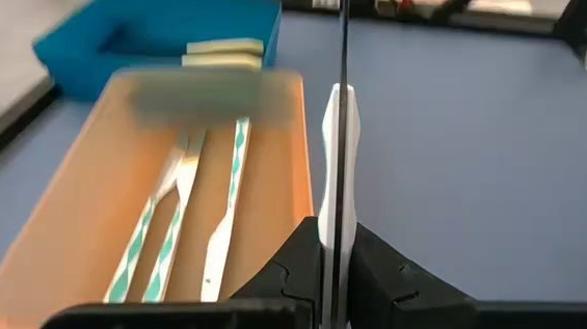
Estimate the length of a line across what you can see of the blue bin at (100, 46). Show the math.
Actual span ≈ 29.4 cm
Opposite edges: (37, 58), (280, 10)
Span in the image = √((280 − 37)² + (58 − 10)²) = 248 px
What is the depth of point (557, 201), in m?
0.338
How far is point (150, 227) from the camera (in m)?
0.289
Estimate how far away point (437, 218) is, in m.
0.315
